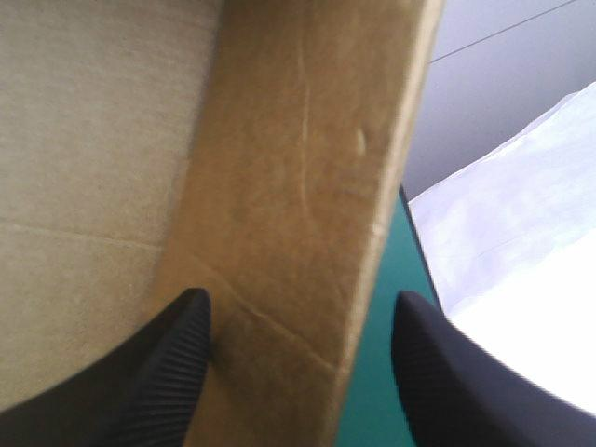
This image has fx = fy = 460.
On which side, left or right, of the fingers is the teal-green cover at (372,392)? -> right
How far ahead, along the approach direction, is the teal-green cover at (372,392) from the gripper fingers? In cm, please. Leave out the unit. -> 6.8
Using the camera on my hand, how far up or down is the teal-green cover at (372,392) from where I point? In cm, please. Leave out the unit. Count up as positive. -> -8.7
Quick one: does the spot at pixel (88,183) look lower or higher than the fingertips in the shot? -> higher
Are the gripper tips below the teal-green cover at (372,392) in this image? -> no
